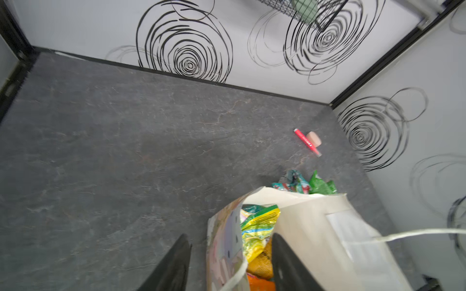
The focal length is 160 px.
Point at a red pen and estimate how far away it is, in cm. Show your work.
Location: (296, 130)
Opposite edges: (295, 129), (320, 156)
Span in pixels = √((320 − 295)² + (156 − 129)²) = 37 px
Actual span ≈ 13.6 cm
Depth = focal length × actual span / span in pixels = 160 × 13.6 / 37 = 58.8 cm
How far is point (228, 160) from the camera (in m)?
0.475
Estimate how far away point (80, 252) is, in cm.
28.1
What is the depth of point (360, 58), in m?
0.676
